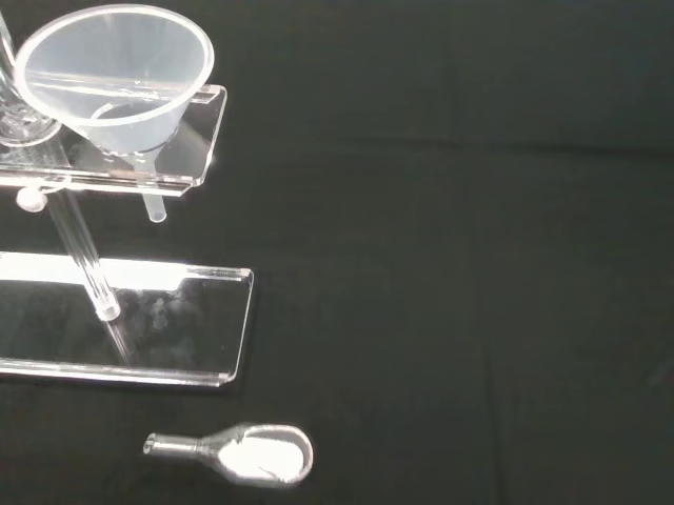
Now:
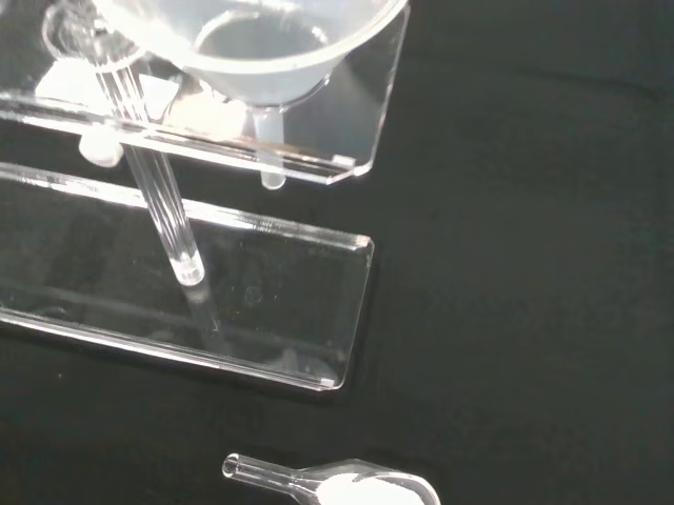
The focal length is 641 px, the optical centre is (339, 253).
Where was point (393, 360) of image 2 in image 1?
[274, 355]
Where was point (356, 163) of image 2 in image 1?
[193, 178]
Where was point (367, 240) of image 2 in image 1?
[248, 271]
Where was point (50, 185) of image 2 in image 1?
out of view
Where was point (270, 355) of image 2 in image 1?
[176, 363]
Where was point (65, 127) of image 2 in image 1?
[5, 182]
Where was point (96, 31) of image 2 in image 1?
[24, 122]
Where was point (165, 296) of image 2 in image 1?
[89, 331]
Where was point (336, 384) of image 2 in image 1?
[230, 376]
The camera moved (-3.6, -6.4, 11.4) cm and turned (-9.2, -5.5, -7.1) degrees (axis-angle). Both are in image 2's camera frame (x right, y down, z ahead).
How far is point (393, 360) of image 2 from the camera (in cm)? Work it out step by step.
Same point in image 1: (274, 355)
Lens distortion: small
Corrected for the turn = (274, 355) rotated by (9.2, 5.5, 7.1) degrees = (331, 246)
Disparity in y = 246 - 360 = -114 px
Pixels from centre = 246 - 253 = -7 px
Depth = (focal length * move down - pixels from centre * move ahead) / disparity = (641 * (-6.4) - (-7) * 11.4) / (-114) = (-4102.4 - (-79.8)) / (-114) = -4022.6 / (-114) = 35.3 cm
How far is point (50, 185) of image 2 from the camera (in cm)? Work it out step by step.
Same point in image 1: out of view, so can't triangulate
Depth ≈ 40.5 cm
